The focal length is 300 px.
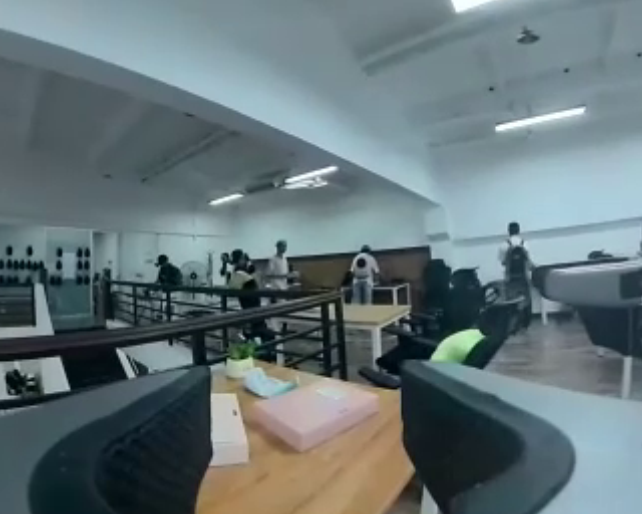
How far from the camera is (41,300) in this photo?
4025 millimetres

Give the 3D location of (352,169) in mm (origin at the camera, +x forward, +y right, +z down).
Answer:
(2852, 306, -842)

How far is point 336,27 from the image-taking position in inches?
99.69

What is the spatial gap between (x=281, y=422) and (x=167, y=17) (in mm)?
1880

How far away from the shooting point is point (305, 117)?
2.12m

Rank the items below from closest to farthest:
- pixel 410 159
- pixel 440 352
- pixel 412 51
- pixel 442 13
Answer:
pixel 440 352 < pixel 442 13 < pixel 412 51 < pixel 410 159

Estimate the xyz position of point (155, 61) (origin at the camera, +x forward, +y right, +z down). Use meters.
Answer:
(1.154, -0.792, -0.923)

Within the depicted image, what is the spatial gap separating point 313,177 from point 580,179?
15.340 feet

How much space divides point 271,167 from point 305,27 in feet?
13.05

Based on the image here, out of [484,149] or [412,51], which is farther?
[484,149]

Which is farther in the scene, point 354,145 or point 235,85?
point 354,145

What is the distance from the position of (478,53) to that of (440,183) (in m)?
2.66

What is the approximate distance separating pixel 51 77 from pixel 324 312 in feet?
13.46

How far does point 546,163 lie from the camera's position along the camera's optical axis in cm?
430.6

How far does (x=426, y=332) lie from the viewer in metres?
2.56

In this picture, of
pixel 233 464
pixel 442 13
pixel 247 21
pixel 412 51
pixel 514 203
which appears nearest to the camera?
pixel 233 464

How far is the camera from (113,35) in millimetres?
971

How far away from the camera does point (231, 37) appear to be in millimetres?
1549

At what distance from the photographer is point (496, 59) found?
9.556 ft

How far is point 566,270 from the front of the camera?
0.21 meters

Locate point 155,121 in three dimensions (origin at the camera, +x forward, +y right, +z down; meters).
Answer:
(3.938, -2.509, -2.014)

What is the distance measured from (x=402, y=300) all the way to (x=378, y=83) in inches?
156.58
